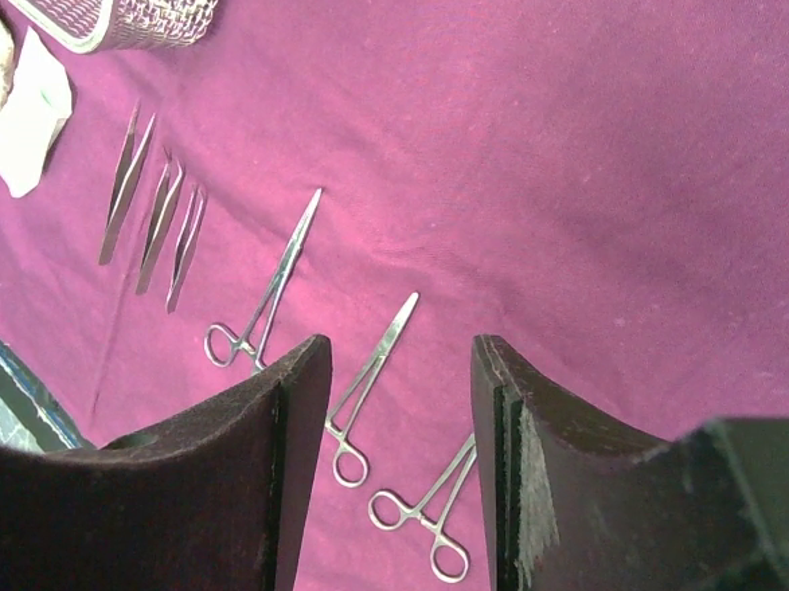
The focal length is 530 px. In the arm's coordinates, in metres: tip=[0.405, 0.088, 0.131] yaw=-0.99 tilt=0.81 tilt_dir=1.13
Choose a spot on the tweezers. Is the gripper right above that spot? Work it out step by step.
Tweezers: pixel (165, 199)
Going straight down, the gripper lands at: (521, 276)
Offset right in the picture ≈ -0.242 m
Offset up in the picture ≈ 0.029 m
Picture right, in the arm's axes = (cos(yaw), sin(yaw)) = (cos(-0.99), sin(-0.99)) = (0.549, -0.836)
Picture up, in the arm's axes = (-sin(yaw), cos(yaw)) = (0.836, 0.549)
Move = offset right · picture right + offset up · picture up = -0.242 · (0.549, -0.836) + 0.029 · (0.836, 0.549) = (-0.109, 0.218) m
Target = tip + move = (0.405, 0.088) + (-0.109, 0.218) = (0.296, 0.306) m
Distance to move = √((-0.109)² + 0.218²) = 0.244 m
Lined up (within 0.02 m)? 0.244 ≥ 0.02, so no
